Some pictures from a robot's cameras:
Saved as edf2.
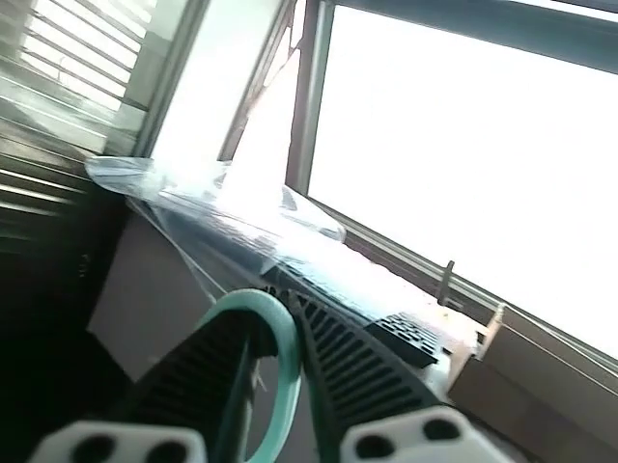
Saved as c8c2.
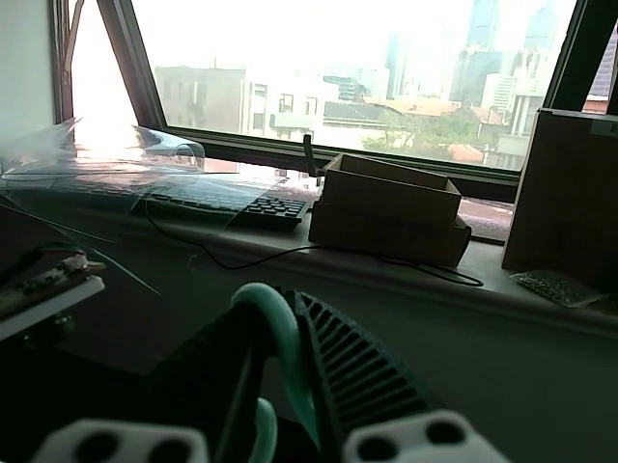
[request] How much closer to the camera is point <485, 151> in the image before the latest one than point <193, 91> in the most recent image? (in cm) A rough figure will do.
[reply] 21 centimetres
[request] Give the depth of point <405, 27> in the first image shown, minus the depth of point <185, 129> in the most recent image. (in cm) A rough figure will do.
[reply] -21 centimetres
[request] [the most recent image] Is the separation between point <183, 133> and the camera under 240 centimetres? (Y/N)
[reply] Y
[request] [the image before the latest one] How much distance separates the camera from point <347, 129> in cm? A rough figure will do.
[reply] 111 centimetres
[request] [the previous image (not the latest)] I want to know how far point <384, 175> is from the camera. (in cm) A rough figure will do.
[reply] 106 centimetres
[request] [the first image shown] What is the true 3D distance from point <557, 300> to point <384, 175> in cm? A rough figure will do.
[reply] 46 centimetres
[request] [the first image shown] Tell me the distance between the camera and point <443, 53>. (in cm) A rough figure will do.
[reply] 89 centimetres
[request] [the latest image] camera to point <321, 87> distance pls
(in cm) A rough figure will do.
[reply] 102 centimetres
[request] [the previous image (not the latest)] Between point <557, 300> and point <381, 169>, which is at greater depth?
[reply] point <381, 169>
